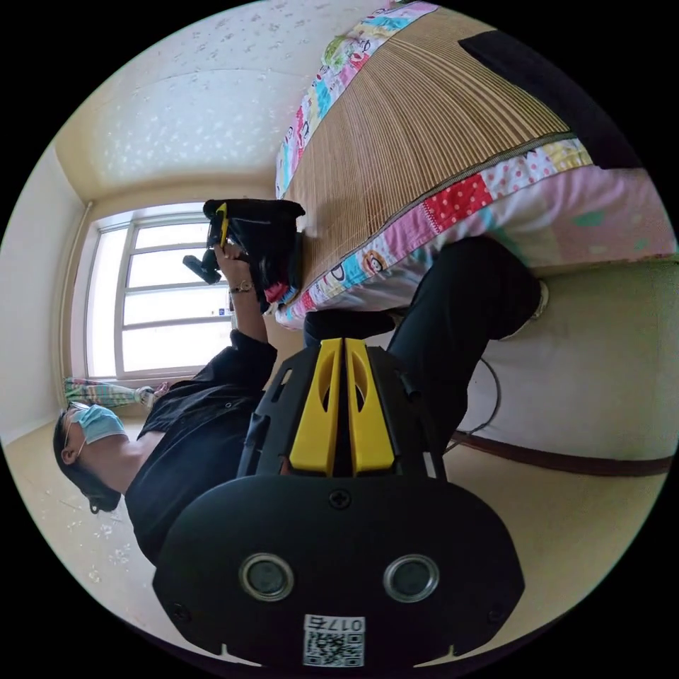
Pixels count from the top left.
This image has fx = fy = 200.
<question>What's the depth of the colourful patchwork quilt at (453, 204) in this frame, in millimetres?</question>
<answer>209 mm</answer>
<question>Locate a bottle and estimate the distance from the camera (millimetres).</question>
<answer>not in frame</answer>
